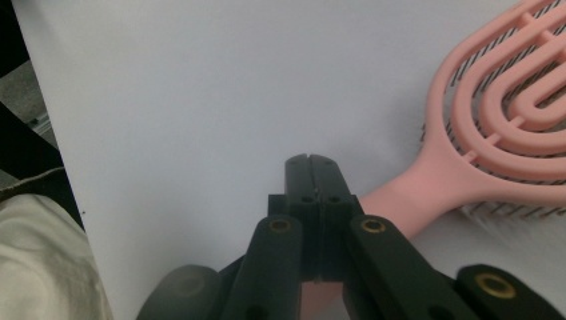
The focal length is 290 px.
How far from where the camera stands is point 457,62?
0.338ft

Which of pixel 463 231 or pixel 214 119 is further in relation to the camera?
pixel 214 119

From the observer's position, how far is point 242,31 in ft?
0.634

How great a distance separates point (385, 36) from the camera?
0.168m

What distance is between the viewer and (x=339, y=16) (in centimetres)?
18.1

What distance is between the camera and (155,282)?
138 mm

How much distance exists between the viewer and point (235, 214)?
0.143 m

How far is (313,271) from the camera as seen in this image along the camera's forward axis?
0.080m

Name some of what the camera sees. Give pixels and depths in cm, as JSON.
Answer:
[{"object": "brush", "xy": [494, 134], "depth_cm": 10.2}]

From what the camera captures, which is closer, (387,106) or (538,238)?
(538,238)

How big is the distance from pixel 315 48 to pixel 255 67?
0.038 m

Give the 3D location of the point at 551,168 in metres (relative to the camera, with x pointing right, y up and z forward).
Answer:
(0.087, -0.003, 0.093)

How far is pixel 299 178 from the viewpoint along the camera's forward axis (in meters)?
0.094

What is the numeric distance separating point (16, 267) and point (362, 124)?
0.838 feet

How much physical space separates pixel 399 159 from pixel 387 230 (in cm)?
7.7

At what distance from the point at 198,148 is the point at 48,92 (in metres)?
0.139

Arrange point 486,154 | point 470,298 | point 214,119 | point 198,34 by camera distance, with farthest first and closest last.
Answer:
point 198,34
point 214,119
point 486,154
point 470,298

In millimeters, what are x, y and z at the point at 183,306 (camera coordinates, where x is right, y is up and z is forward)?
(-17, -25, 50)
